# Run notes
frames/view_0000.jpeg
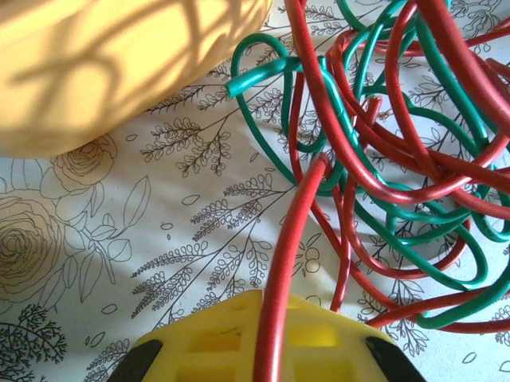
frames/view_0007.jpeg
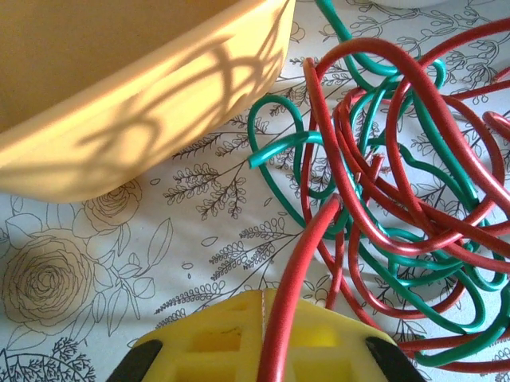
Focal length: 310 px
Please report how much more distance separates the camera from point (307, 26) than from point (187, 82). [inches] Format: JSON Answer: {"answer_in": 2.6}
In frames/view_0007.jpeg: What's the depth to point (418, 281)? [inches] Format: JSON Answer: {"answer_in": 4.5}
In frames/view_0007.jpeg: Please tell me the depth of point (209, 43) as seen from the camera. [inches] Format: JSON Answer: {"answer_in": 3.1}
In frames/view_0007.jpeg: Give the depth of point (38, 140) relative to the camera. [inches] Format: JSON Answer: {"answer_in": 2.9}
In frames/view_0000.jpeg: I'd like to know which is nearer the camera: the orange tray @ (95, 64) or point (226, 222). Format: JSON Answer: {"answer": "orange tray @ (95, 64)"}
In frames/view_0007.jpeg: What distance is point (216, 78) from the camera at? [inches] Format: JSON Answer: {"answer_in": 3.9}
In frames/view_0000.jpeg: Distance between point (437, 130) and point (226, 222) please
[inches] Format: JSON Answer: {"answer_in": 3.5}
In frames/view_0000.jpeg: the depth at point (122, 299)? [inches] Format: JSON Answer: {"answer_in": 4.3}
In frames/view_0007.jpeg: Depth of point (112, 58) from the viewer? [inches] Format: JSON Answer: {"answer_in": 6.1}
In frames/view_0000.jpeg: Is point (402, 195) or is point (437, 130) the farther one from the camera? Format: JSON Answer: {"answer": "point (437, 130)"}
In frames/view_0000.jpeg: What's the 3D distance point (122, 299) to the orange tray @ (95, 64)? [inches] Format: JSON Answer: {"answer_in": 3.0}
